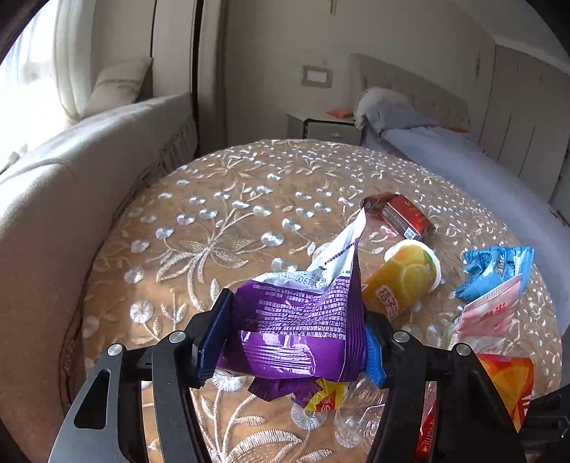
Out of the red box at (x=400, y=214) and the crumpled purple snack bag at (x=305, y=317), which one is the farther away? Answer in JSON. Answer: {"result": "red box"}
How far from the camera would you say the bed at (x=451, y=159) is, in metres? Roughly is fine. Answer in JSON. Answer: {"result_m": 0.92}
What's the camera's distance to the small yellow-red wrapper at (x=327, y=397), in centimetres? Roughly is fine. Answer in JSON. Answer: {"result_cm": 9}
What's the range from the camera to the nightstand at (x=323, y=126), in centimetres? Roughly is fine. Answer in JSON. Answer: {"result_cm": 143}
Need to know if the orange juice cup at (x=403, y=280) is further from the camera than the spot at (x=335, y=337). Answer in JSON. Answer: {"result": true}
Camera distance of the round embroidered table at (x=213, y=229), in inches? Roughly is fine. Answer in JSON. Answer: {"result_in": 10}
